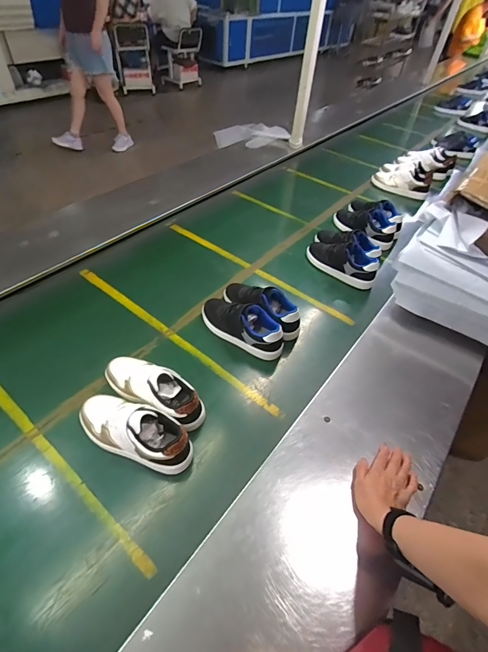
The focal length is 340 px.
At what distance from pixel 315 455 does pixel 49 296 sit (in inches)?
32.16

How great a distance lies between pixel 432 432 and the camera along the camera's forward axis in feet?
2.287

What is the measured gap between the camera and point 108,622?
19.57 inches

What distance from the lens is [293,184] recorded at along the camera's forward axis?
180.6cm

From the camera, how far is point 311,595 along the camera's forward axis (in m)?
0.499

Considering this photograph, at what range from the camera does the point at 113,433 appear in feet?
2.058

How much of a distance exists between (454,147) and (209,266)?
184.1cm

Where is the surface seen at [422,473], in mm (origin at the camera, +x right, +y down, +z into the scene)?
(336, 276, 642)

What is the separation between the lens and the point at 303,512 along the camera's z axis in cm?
57.7

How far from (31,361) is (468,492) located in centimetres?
152.2

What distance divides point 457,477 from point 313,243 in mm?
1055

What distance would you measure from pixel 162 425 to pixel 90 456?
184mm

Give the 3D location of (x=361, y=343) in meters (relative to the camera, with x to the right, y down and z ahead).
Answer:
(0.346, 0.053, 1.009)

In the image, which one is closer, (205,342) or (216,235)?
(205,342)

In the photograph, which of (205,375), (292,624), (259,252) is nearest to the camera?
(292,624)

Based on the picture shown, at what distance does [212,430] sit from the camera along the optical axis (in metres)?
0.707

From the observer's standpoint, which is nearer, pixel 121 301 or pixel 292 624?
pixel 292 624

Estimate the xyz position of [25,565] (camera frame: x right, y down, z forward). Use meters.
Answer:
(-0.356, 0.388, 0.556)

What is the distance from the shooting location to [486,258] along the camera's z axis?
82.1cm

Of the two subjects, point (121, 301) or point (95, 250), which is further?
point (95, 250)

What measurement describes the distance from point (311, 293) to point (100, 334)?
65.2cm

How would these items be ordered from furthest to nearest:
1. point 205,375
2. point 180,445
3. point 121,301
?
point 121,301 → point 205,375 → point 180,445

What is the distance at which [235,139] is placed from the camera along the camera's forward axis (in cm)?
195.2
